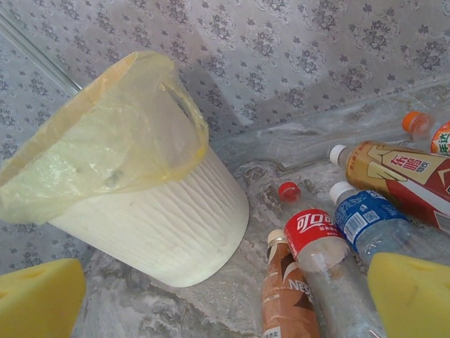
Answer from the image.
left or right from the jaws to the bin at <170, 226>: left
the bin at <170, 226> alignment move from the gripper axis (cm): left by 6.9; down by 17.0
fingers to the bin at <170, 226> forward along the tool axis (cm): 23.8
